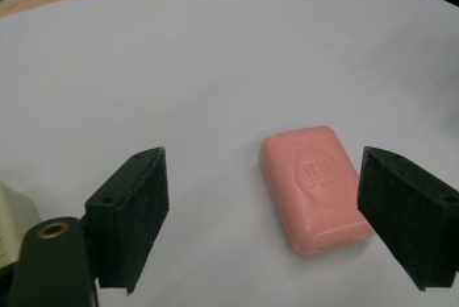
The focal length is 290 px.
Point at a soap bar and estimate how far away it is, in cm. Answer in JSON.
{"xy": [311, 173], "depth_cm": 17.1}
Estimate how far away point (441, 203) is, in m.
0.066
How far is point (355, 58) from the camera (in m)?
0.276
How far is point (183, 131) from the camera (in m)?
0.217
